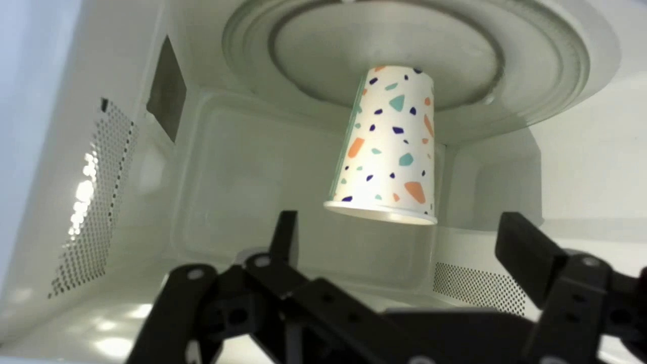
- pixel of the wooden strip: wooden strip not found
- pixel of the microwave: (283, 172)
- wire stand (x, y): not in view
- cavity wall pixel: (252, 172)
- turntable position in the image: (454, 45)
